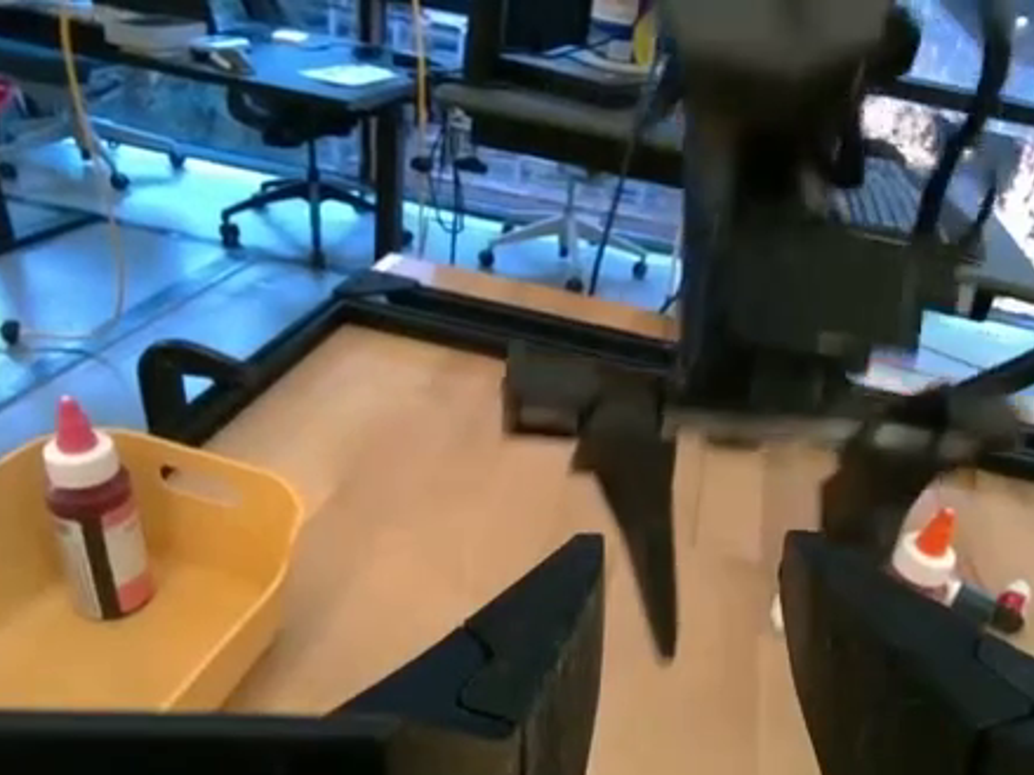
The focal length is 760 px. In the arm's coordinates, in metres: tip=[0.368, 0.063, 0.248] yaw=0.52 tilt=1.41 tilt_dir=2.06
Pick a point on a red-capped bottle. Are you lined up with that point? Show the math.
Red-capped bottle: pixel (95, 509)
Where the gripper would land, going straight down: below the image
Gap right in the image ≈ -0.221 m
Gap up in the image ≈ 0.201 m
Image right, in the arm's axes = (cos(yaw), sin(yaw)) = (cos(0.52), sin(0.52)) = (0.868, 0.497)
Image up, in the arm's axes = (-sin(yaw), cos(yaw)) = (-0.497, 0.868)
Move = gap right * image right + gap up * image up = -0.221 * (0.868, 0.497) + 0.201 * (-0.497, 0.868) = (-0.292, 0.065) m
New position = tip + move = (0.368, 0.063) + (-0.292, 0.065) = (0.076, 0.128) m
Distance to move = sqrt((-0.292)^2 + 0.065^2) = 0.299 m
Lined up (within 0.02 m)? 0.299 >= 0.02, so no
